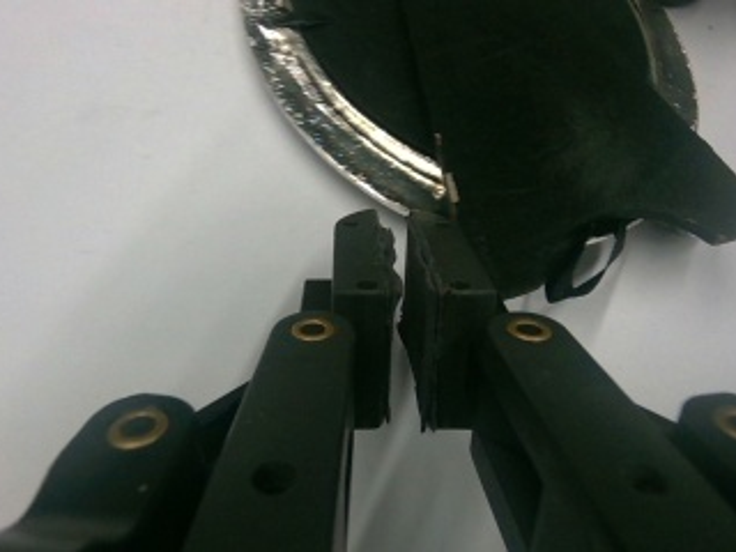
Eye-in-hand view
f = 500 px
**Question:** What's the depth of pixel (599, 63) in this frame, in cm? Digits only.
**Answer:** 13.0

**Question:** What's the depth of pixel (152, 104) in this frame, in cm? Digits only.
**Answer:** 14.0

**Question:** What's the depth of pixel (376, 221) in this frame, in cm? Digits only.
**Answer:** 10.3

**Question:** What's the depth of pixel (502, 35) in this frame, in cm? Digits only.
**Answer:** 13.7

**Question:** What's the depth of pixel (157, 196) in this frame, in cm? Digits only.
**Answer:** 12.6

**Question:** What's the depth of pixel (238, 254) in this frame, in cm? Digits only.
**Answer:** 12.0

